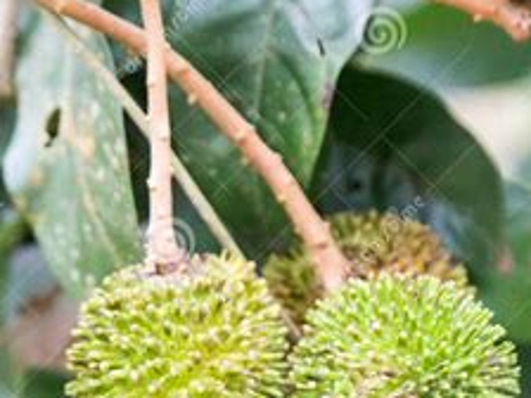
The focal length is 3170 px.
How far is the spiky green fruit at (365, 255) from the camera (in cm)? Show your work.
Edges: (268, 282), (443, 240)
True span ~ 3.5 cm
Span in the image = sqrt((443 - 268)**2 + (282 - 240)**2) = 180 px
Depth = focal length * true span / span in the image = 3170 * 3.5 / 180 = 61.6 cm
